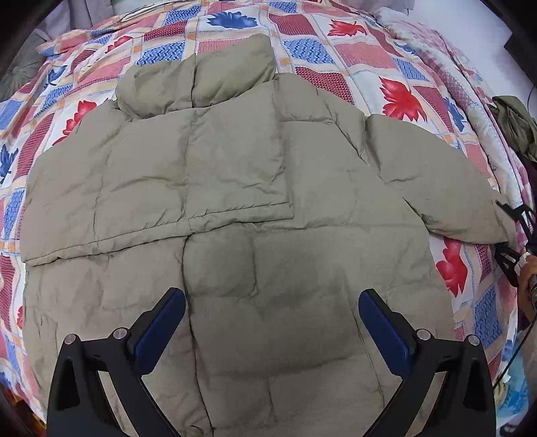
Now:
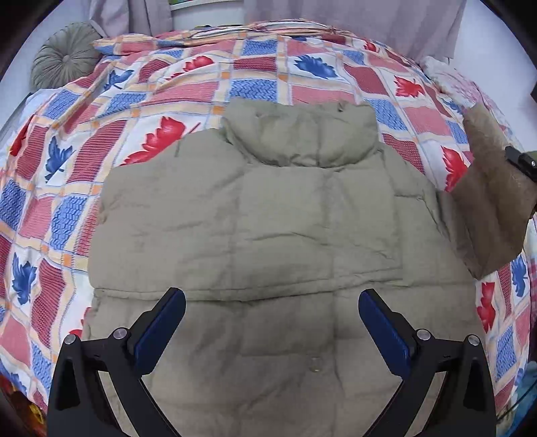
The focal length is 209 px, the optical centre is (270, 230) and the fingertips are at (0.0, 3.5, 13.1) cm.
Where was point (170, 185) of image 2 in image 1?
[66, 158]
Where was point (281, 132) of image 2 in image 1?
[157, 85]
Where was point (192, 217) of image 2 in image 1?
[75, 181]
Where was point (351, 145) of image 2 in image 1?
[232, 77]
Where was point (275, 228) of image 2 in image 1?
[132, 175]
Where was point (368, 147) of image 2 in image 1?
[256, 76]
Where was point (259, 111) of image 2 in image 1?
[140, 71]
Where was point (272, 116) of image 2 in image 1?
[151, 72]
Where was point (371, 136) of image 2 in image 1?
[260, 64]
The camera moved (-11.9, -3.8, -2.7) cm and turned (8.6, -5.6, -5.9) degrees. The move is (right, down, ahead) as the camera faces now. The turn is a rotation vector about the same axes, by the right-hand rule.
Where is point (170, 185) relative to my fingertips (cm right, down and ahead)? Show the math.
Match in image 1: (66, 158)
Lens distortion: too large to triangulate
Depth ≈ 21.9 cm
Right of the camera ≈ -11.6 cm
Down from the camera ≈ -5.2 cm
Offset = (right, down, depth) - fingertips = (-11.6, -5.2, 21.9) - (0.0, 3.5, 13.1) = (-11.6, -8.7, 8.8) cm
Between the fingers? no
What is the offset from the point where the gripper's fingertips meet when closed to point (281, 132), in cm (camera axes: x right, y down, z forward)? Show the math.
Match in image 1: (157, 85)
Lens distortion: too large to triangulate
Depth ≈ 25.1 cm
Right of the camera ≈ 1.4 cm
Down from the camera ≈ -12.7 cm
Offset = (right, down, depth) - fingertips = (1.4, -12.7, 25.1) - (0.0, 3.5, 13.1) = (1.4, -16.2, 12.0) cm
Between the fingers? no
